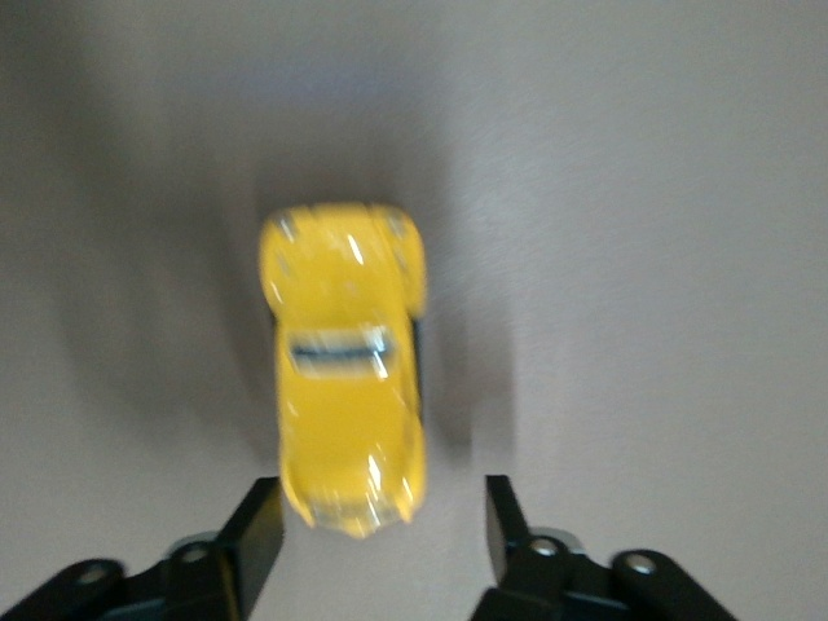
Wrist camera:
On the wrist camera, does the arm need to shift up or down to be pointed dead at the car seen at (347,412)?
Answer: up
